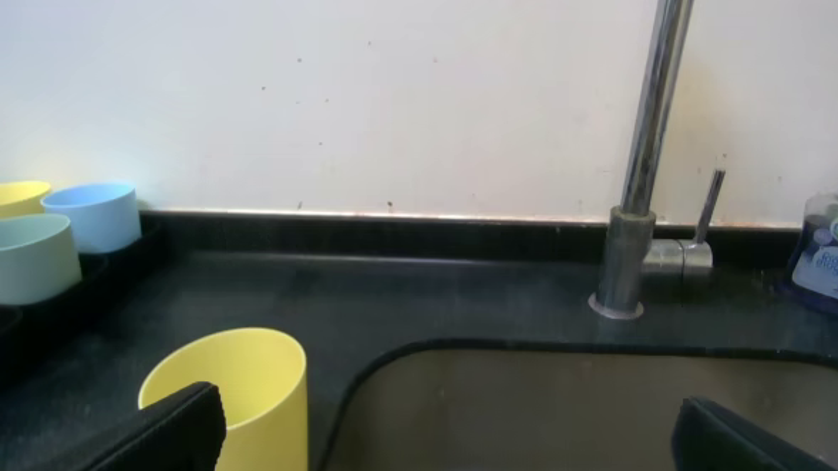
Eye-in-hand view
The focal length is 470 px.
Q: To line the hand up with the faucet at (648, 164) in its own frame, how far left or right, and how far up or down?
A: 14.7 cm to the right / 3.6 cm down.
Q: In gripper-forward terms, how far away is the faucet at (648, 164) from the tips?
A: 28.3 cm.
